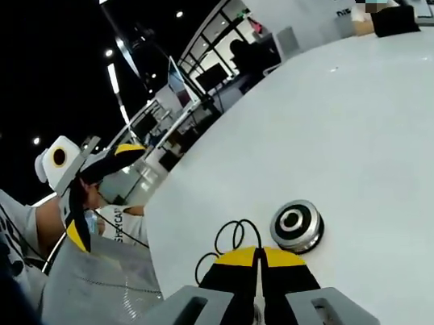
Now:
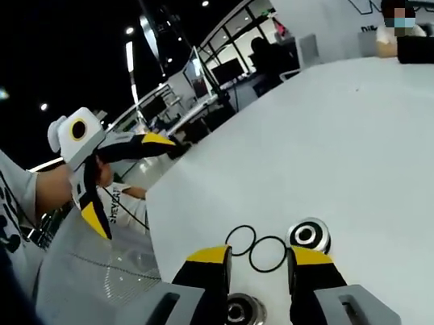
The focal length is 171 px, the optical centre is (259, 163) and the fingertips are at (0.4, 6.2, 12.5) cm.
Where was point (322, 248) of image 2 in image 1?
[313, 233]
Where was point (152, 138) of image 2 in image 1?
[124, 148]
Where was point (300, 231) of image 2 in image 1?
[285, 217]
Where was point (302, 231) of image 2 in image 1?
[287, 216]
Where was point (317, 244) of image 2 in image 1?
[305, 230]
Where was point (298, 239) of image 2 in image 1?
[283, 226]
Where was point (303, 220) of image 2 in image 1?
[289, 204]
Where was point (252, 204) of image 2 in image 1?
[239, 198]
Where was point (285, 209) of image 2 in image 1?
[274, 197]
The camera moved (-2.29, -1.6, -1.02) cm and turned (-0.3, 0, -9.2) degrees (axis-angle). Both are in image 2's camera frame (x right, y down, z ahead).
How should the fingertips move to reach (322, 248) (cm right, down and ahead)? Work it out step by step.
In image 1: (313, 233)
Lens distortion: too large to triangulate
Depth by eye ≈ 12.8 cm
Right of the camera ≈ 5.5 cm
Down from the camera ≈ 7.4 cm
From the fingertips = (right, down, depth) − fingertips = (5.5, 7.4, 12.8) − (0.4, 6.2, 12.5) = (5.1, 1.2, 0.3) cm
Between the fingers? no
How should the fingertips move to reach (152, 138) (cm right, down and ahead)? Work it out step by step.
In image 1: (124, 148)
Lens distortion: too large to triangulate
Depth by eye ≈ 18.6 cm
Right of the camera ≈ -13.7 cm
Down from the camera ≈ -3.2 cm
From the fingertips = (right, down, depth) − fingertips = (-13.7, -3.2, 18.6) − (0.4, 6.2, 12.5) = (-14.1, -9.4, 6.1) cm
Between the fingers? no
